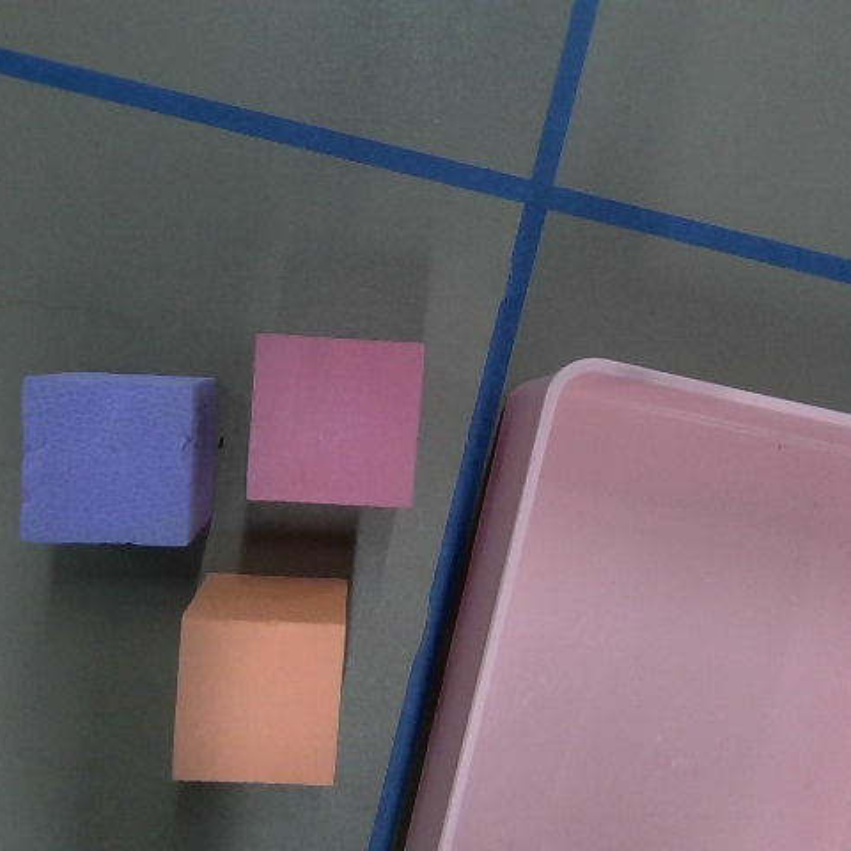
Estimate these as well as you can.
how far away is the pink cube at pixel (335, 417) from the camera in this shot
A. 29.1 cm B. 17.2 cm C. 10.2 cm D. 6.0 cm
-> A
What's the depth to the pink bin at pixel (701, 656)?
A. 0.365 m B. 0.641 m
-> A
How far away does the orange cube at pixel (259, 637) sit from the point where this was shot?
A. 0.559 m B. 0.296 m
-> B
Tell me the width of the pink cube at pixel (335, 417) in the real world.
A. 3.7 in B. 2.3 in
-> B
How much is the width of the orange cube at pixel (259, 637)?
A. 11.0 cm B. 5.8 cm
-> B
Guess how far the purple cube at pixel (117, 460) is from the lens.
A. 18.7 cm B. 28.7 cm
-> B
